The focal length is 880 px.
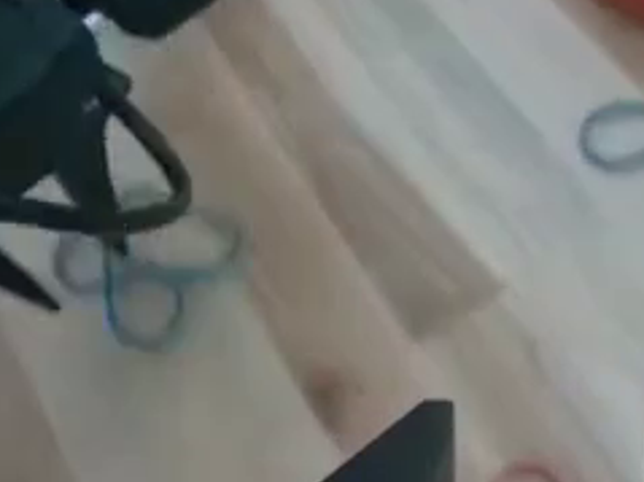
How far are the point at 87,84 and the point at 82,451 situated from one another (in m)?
0.158

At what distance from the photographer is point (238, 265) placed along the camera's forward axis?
35.8cm

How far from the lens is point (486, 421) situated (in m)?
0.297

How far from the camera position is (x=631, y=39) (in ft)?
1.153

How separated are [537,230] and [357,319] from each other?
76 millimetres

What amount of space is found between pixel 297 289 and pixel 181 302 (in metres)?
0.047

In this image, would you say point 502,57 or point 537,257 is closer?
point 537,257

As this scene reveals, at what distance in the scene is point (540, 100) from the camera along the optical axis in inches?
13.82

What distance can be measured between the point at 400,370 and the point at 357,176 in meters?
0.087

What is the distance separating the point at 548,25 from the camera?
36.7 centimetres

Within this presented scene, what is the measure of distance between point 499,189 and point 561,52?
7.0cm

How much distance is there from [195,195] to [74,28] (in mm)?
156

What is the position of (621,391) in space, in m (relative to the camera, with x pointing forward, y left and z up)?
(0.287, -0.103, -0.052)

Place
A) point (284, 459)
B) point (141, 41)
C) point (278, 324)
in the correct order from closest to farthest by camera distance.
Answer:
point (284, 459) → point (278, 324) → point (141, 41)

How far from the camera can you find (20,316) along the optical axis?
0.378 meters

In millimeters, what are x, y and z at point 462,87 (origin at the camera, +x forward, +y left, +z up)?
(366, -60, 64)

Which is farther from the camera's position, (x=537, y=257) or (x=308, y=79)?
(x=308, y=79)

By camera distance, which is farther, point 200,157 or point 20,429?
point 200,157

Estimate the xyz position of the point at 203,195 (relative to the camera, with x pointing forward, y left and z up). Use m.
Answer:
(0.379, 0.047, 0.019)

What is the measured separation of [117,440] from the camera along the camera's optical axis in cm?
33.8

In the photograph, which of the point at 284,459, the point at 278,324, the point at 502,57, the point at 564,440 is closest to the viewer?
the point at 564,440

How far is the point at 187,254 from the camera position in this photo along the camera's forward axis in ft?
1.208

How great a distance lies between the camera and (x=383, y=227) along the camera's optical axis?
346mm
